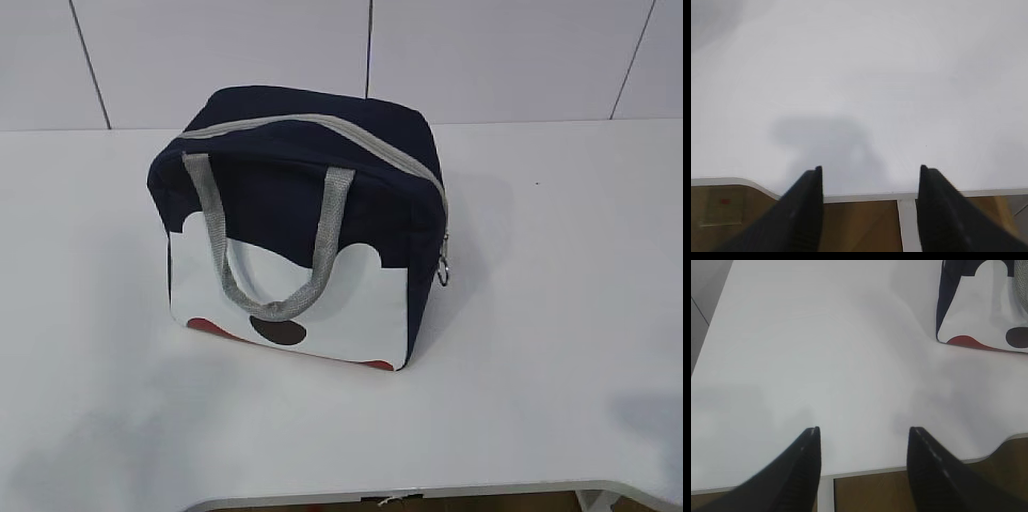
Who's farther from the camera here, the white table leg @ (912, 248) or the spot at (967, 86)?
=> The white table leg @ (912, 248).
For this image, is the camera closer to the spot at (924, 124) or not, when compared with the spot at (1011, 40)?
=> Yes.
Find which of the spot at (691, 11) and the spot at (965, 169) lies farther from the camera.
=> The spot at (691, 11).
Can you measure the spot at (1011, 40) to the white table leg @ (912, 248)? A rough figure will do.
=> Approximately 79 cm.
How distant is the spot at (967, 86) from the spot at (904, 137)? A rough figure will do.
=> Approximately 12 cm.
Which is nearer to the camera, would you say: the spot at (904, 137) or the spot at (704, 213)?
=> The spot at (904, 137).
Compute the norm of the vector from the spot at (691, 11) to the spot at (924, 124). A rough figure will do.
=> Approximately 35 cm.
